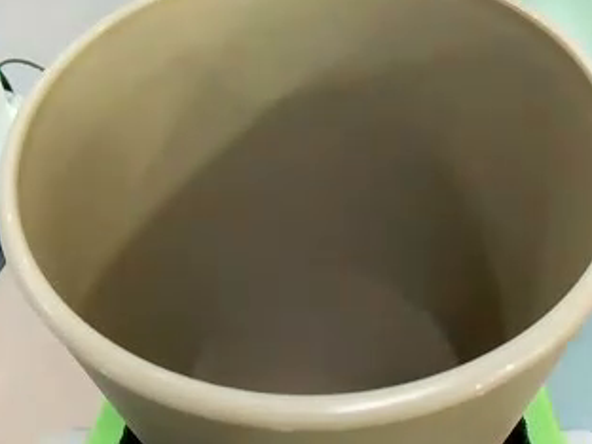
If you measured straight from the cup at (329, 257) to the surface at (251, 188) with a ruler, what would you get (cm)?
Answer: 2.7
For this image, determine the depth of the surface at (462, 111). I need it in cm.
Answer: 11.8
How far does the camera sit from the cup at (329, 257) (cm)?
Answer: 15.4
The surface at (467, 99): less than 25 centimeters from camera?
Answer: Yes
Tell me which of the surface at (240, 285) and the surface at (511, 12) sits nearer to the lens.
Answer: surface at (511, 12)
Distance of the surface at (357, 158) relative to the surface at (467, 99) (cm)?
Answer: 2.8
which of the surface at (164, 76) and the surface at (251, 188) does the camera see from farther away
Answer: surface at (251, 188)
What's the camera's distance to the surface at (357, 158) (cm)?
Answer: 13.6
